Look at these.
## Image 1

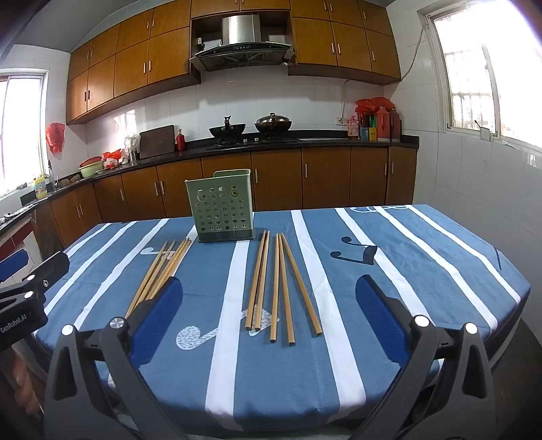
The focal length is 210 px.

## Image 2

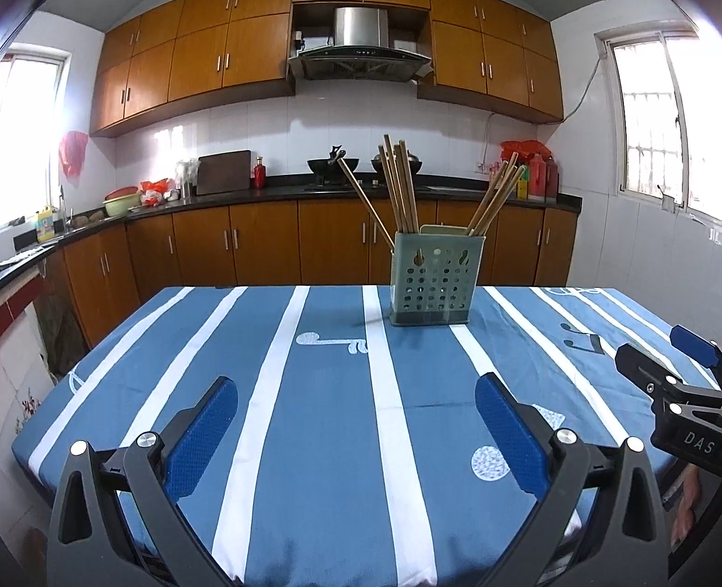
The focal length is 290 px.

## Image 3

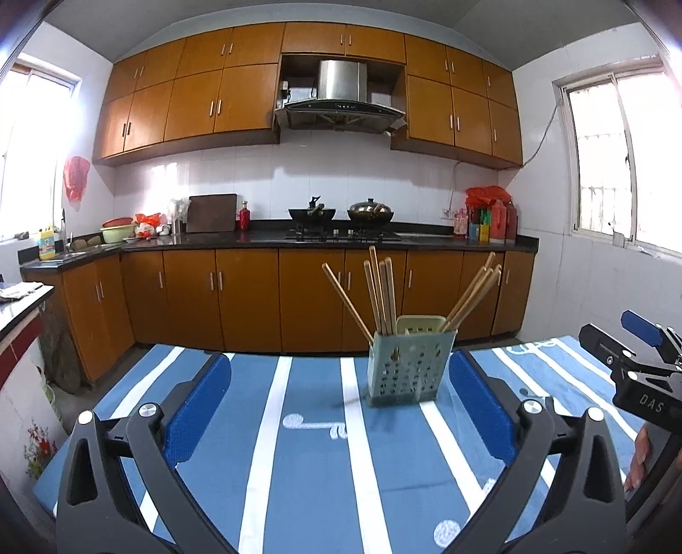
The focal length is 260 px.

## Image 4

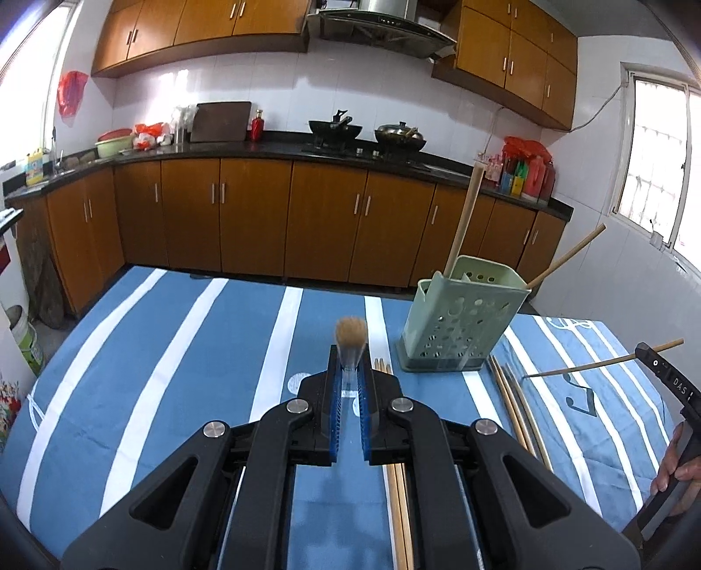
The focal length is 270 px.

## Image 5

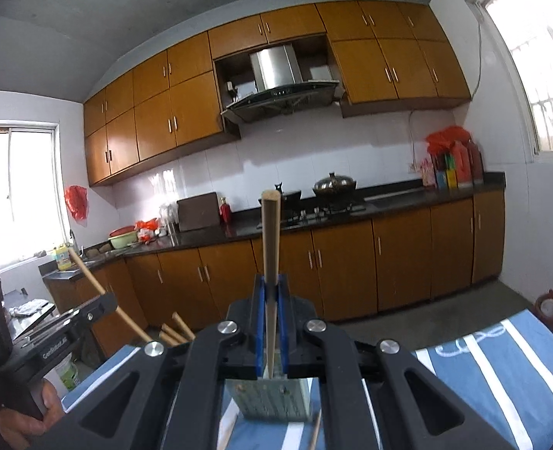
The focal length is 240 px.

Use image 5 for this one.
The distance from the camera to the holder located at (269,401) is 12.3 inches.
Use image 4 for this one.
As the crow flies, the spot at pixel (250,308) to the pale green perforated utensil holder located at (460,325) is 11.5 inches.
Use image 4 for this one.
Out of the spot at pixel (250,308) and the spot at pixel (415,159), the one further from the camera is the spot at pixel (415,159).
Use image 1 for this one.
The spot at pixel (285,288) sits 11.7 inches from the camera.
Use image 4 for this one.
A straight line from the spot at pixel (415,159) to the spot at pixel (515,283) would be 69.1 inches long.
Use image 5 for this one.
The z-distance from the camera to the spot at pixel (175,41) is 60.5 inches.
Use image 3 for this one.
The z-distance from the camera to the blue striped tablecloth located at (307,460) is 11.4 inches.
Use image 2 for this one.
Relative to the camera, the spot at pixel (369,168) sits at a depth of 75.8 inches.
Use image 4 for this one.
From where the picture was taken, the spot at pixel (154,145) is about 53.1 inches away.
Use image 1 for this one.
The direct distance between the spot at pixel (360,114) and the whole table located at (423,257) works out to 79.9 inches.
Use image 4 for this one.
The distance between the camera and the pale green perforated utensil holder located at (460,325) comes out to 11.7 inches.
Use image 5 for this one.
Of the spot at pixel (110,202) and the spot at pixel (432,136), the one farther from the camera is the spot at pixel (110,202).
